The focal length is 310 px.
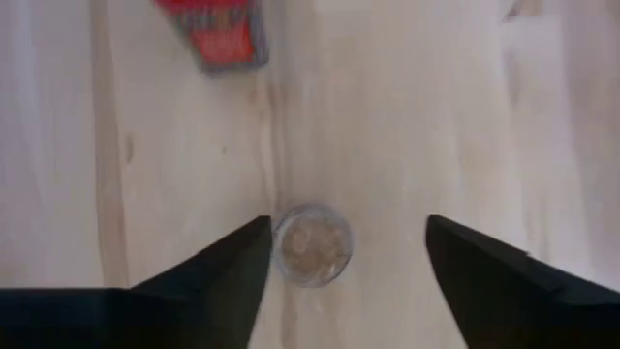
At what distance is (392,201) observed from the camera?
0.212m

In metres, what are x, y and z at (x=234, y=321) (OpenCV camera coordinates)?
(-0.018, 0.033, 0.071)

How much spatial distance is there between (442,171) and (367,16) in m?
0.119

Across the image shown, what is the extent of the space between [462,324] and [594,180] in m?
0.227

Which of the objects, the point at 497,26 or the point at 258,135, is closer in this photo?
the point at 258,135

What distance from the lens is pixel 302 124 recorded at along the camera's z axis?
20.8cm

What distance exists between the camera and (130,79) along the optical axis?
0.649 feet

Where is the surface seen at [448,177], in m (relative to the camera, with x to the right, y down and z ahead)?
(0.094, 0.000, 0.217)

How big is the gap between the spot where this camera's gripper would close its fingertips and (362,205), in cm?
10.2

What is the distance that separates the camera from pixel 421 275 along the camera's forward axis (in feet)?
0.691

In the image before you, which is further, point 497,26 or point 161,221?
point 497,26

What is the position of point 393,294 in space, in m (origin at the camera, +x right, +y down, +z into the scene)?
(0.054, 0.077, 0.208)

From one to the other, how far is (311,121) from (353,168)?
1.64 inches

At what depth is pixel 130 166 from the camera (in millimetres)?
195

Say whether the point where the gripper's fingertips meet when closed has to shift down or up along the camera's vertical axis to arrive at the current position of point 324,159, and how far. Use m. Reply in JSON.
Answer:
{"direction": "up", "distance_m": 0.031}

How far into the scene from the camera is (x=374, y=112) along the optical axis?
0.214 m

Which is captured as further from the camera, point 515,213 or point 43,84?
point 515,213

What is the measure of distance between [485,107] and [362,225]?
0.405 feet

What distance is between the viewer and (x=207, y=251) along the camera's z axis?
7.5 cm

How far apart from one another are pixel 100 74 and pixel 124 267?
12.2cm

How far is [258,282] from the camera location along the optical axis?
3.50 inches

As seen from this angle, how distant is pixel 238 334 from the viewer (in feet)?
0.246

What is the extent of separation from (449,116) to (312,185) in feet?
0.355

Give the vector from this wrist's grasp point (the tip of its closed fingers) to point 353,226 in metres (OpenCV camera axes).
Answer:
(0.017, 0.013, 0.098)

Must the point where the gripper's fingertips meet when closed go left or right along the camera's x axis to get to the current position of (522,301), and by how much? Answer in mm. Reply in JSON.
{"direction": "right", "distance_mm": 31}
